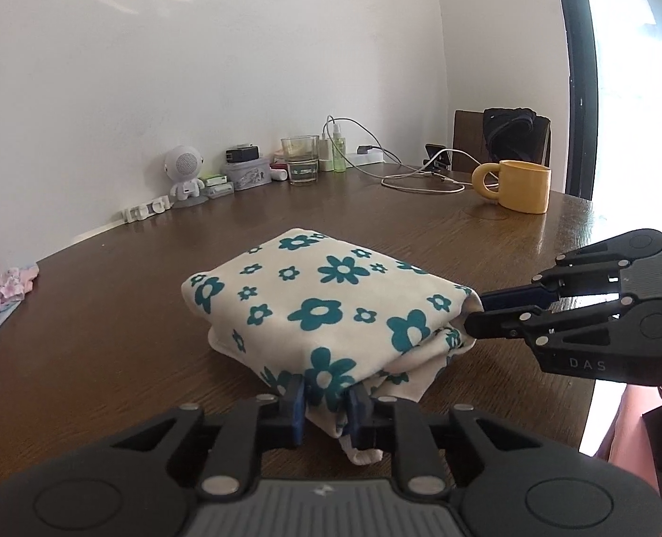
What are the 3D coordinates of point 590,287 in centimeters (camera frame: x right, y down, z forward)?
(16.5, 0.8, 17.8)

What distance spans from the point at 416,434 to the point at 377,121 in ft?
4.092

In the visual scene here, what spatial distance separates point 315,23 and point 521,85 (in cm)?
94.0

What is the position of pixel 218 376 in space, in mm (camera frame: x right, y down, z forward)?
(-76, 72, 220)

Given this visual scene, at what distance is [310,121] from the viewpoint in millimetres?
968

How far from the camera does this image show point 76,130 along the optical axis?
530 millimetres

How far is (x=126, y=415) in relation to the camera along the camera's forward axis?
0.606 feet

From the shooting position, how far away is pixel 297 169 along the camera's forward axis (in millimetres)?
772

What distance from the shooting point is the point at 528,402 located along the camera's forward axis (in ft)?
0.582

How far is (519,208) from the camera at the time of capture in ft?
1.740

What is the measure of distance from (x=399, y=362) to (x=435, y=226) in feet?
1.113

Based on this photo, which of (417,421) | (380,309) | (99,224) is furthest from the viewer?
(99,224)

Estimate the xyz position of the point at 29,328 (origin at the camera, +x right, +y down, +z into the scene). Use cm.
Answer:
(-35.1, 5.9, 29.0)

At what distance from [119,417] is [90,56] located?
72.2 centimetres

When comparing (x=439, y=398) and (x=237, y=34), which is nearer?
(x=439, y=398)

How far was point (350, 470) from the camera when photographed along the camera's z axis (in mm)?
150

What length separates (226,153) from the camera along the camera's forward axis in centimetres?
80.9

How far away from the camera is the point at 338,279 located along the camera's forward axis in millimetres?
196

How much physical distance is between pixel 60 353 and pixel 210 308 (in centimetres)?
19.3

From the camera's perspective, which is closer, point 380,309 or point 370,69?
point 380,309

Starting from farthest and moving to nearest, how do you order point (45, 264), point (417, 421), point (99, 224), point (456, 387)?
point (99, 224) → point (45, 264) → point (456, 387) → point (417, 421)

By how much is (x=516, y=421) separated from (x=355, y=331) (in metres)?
0.111

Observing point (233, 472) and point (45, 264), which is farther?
point (45, 264)
